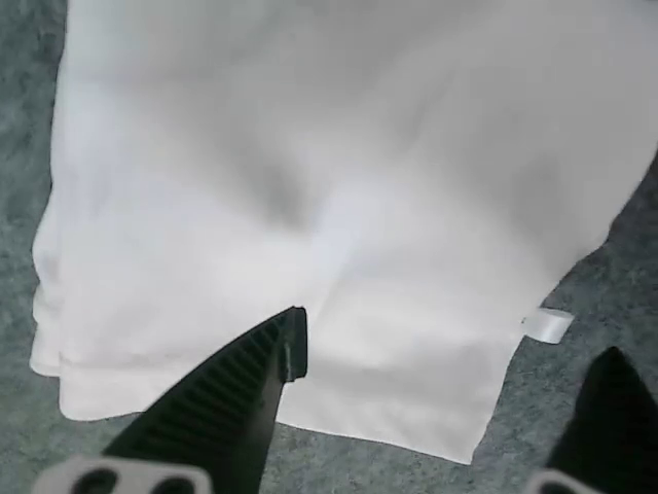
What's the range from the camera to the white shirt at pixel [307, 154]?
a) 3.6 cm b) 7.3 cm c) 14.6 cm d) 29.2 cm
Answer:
c
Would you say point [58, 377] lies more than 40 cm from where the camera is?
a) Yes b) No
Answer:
b
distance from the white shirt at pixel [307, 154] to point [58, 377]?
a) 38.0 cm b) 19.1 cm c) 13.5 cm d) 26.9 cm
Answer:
c
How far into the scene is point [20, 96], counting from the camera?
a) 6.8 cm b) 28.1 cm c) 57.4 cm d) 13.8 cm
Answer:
d
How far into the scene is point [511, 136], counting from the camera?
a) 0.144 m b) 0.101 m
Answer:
a
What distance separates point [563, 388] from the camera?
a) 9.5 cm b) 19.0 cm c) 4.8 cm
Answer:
b
